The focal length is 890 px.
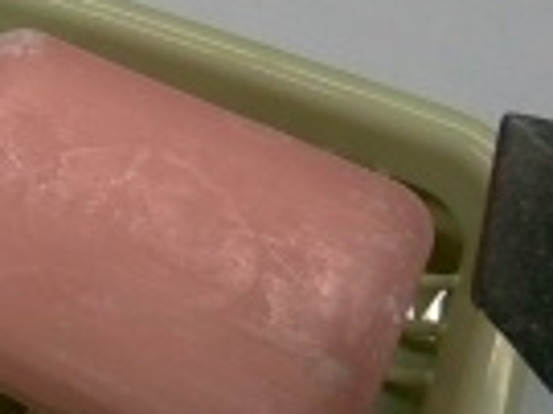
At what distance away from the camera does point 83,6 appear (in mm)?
158

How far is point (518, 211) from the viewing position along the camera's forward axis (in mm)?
102

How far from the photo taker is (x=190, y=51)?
0.523ft

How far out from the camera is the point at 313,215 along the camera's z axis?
0.134 metres

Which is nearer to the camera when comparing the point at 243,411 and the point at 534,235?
the point at 534,235

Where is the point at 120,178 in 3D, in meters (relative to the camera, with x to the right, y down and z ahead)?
(-0.023, -0.004, 0.132)

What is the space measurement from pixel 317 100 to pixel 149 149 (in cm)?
3.8

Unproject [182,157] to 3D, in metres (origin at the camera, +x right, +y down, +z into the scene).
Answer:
(-0.014, -0.007, 0.135)

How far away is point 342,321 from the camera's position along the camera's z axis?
13.0 cm

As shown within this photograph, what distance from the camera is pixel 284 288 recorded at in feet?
0.426

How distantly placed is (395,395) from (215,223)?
41mm

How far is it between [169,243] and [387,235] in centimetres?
3.1

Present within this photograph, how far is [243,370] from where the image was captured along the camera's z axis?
12.5 centimetres

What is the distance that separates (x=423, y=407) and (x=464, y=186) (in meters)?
0.038

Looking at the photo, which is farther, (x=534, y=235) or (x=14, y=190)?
(x=14, y=190)

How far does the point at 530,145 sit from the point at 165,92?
6.1cm

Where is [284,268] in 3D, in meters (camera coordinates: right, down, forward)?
(0.001, 0.009, 0.131)

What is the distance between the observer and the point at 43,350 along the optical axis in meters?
0.122

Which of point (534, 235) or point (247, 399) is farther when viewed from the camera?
point (247, 399)

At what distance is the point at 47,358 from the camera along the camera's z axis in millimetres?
123

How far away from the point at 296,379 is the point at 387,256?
0.023 meters
